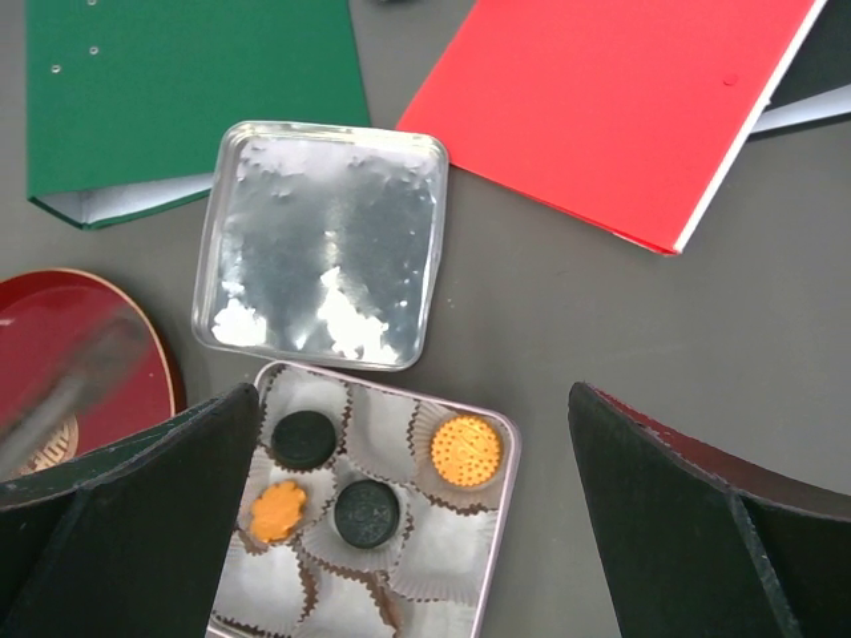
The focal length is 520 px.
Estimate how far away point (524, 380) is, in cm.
37.0
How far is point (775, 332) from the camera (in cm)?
33.8
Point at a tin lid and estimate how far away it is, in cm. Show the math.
Pixel: (323, 226)
Opposite edges: (205, 228), (439, 258)
Size in pixels = √((439 − 205)² + (258 − 228)²) = 236 px
Physical size ≈ 18.9 cm
Depth = focal length × physical size / size in pixels = 520 × 18.9 / 236 = 41.6 cm
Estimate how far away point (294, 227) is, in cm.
41.1
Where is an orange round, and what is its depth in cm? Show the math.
Pixel: (466, 444)
Opposite edges: (431, 451), (501, 451)
Size in pixels = 501 − 431 = 70 px
Physical size ≈ 4.8 cm
Depth = focal length × physical size / size in pixels = 520 × 4.8 / 70 = 35.7 cm
